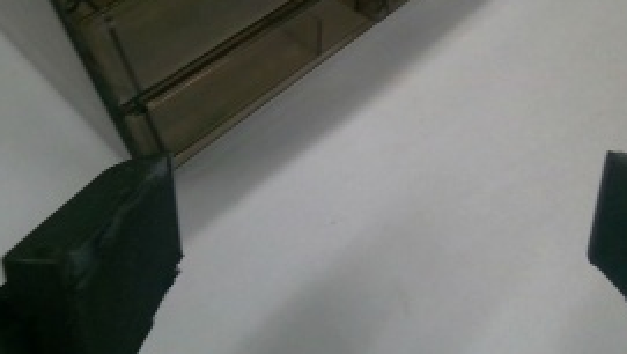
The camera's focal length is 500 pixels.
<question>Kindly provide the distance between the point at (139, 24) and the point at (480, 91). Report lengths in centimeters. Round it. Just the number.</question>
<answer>13</answer>
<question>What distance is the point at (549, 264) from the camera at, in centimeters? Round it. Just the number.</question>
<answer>16</answer>
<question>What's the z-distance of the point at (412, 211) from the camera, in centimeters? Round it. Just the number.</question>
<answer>17</answer>
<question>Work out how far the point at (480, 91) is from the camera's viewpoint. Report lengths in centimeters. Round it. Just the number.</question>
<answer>19</answer>
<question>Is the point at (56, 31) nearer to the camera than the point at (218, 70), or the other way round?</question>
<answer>point at (56, 31)</answer>
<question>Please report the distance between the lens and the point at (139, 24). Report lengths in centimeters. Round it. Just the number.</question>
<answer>13</answer>
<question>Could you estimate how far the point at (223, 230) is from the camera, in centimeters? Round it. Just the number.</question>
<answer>16</answer>
